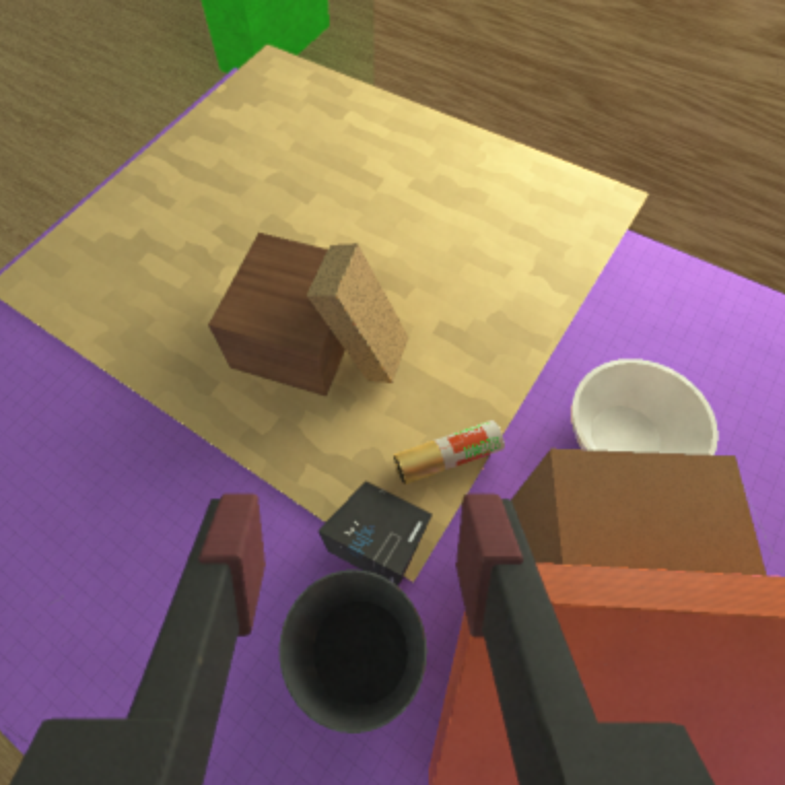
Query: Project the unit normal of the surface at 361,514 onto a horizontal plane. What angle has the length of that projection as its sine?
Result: About 49 deg.
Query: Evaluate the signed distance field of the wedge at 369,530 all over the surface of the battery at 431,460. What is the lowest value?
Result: About 0.4 inches.
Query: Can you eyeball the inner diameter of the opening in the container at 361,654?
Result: About 2.4 inches.
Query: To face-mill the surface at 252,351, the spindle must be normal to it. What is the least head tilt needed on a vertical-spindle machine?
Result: About 90 deg.
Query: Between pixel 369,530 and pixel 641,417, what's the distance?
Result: About 8.2 inches.
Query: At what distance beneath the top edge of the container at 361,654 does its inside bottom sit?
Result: About 3.8 inches.
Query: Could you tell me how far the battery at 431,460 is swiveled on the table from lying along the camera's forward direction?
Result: About 67 deg.
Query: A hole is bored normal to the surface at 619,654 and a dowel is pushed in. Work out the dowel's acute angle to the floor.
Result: About 23 deg.
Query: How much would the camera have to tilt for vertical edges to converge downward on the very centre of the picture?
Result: About 27 deg.
